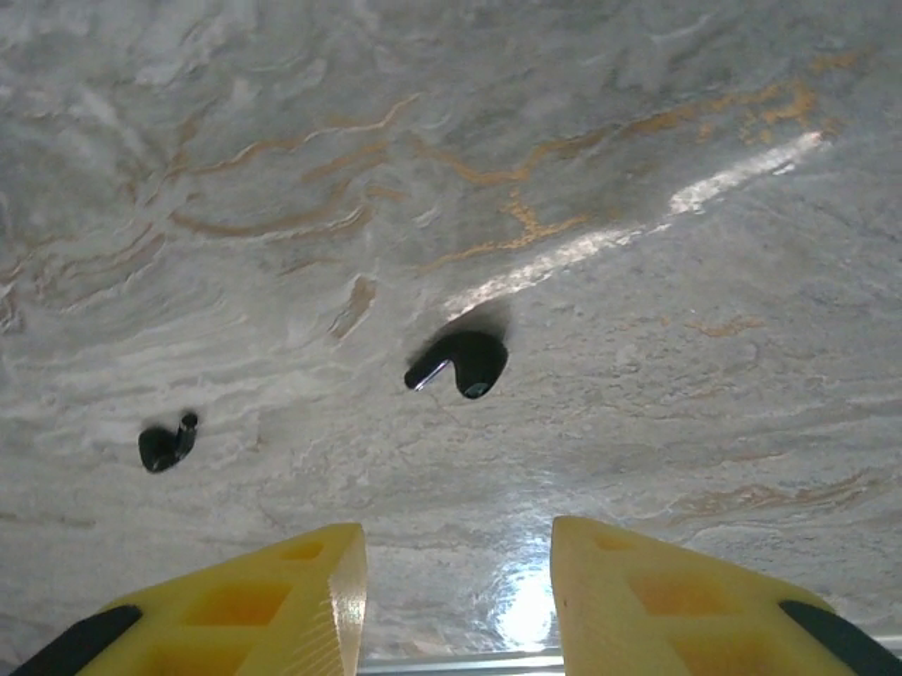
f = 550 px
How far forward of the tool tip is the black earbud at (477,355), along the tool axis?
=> 5.3cm
